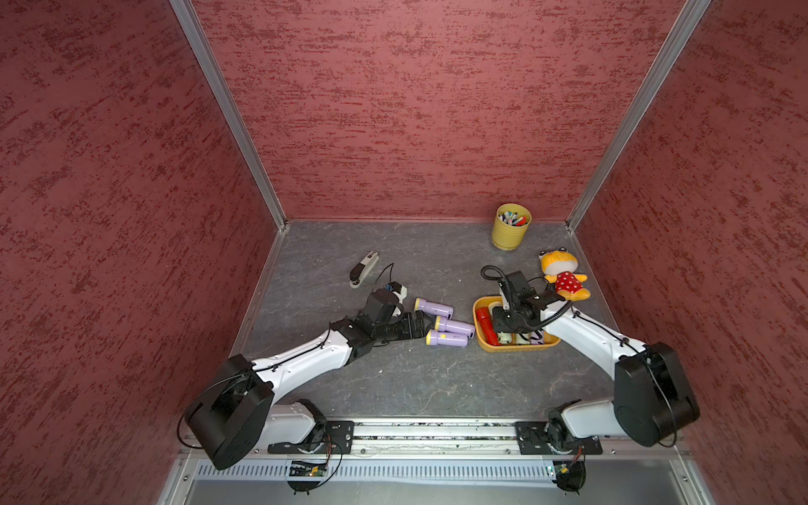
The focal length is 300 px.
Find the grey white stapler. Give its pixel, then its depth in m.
(370, 261), 1.059 m
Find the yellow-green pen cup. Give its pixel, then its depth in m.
(511, 223), 1.051 m
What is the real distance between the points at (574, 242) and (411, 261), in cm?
68.0
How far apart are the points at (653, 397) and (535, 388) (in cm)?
44.3
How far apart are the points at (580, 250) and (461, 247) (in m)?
0.495
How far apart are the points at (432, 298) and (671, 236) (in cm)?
67.8
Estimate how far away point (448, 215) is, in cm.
124.6
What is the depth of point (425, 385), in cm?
83.8
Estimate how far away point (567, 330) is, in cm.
56.3
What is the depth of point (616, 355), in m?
0.466
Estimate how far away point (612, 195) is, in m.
1.041
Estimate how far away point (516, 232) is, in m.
1.055
